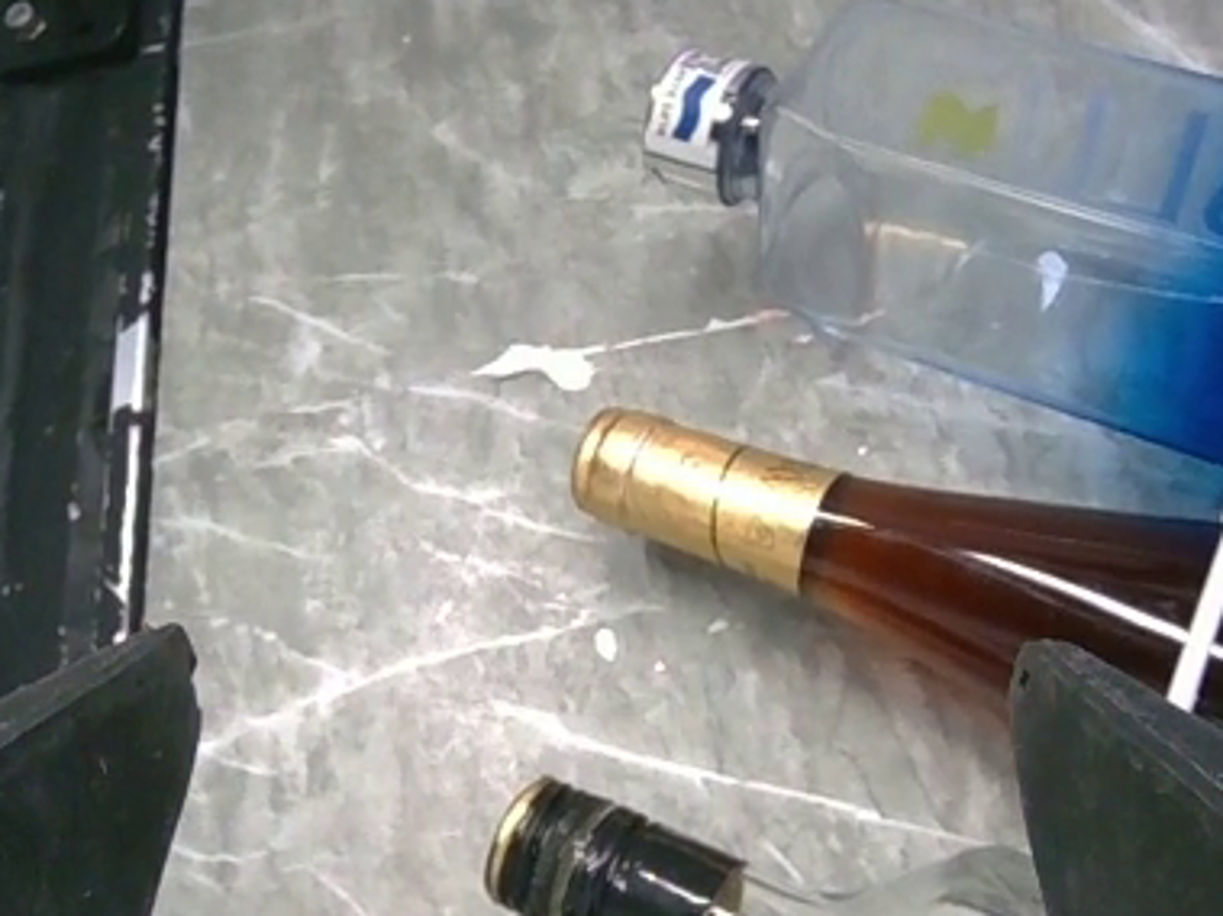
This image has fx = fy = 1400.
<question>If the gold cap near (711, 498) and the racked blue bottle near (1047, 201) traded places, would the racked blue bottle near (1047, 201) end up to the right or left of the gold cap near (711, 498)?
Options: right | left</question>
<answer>left</answer>
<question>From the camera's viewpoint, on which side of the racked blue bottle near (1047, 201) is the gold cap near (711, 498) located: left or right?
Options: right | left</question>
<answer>left</answer>
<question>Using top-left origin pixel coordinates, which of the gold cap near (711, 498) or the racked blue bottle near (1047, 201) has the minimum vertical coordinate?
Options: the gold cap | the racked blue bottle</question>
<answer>the racked blue bottle</answer>
